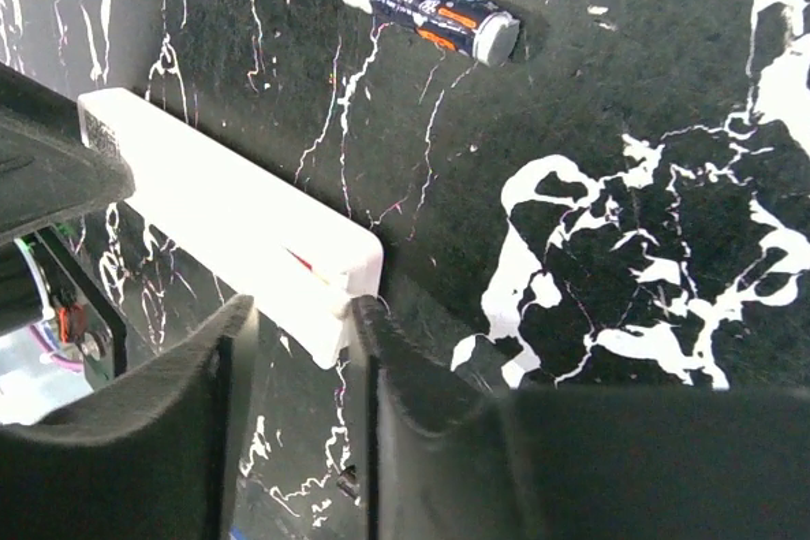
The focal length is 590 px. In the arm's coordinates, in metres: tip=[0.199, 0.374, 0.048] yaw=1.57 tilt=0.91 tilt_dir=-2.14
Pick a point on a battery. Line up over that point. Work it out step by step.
Battery: pixel (463, 22)
Going straight down, the gripper lands at: (339, 287)
Error right in the image ≈ 0.028 m
Error up in the image ≈ 0.068 m
Image right, in the arm's axes = (cos(yaw), sin(yaw)) = (cos(1.57), sin(1.57)) = (0.001, 1.000)
Image up, in the arm's axes = (-sin(yaw), cos(yaw)) = (-1.000, 0.001)
Move = error right × image right + error up × image up = 0.028 × (0.001, 1.000) + 0.068 × (-1.000, 0.001) = (-0.068, 0.028) m
New position = tip + move = (0.199, 0.374) + (-0.068, 0.028) = (0.131, 0.402) m
Distance to move = √((-0.068)² + 0.028²) = 0.074 m
Lined up before moving (within 0.02 m)? 0.074 ≥ 0.02, so no
